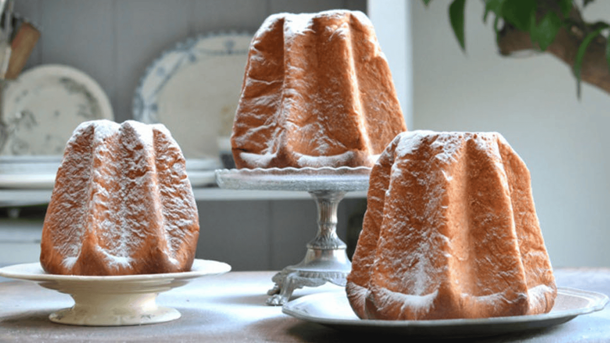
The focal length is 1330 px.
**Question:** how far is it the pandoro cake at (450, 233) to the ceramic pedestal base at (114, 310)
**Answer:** 40.3 centimeters

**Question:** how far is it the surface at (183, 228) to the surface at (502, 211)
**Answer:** 38.1 centimeters

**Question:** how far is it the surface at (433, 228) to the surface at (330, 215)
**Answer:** 42.8 centimeters

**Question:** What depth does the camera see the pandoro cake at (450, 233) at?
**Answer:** 140.0 centimeters

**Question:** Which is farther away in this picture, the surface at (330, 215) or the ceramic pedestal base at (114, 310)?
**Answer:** the surface at (330, 215)

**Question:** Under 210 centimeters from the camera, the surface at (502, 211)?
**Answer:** yes

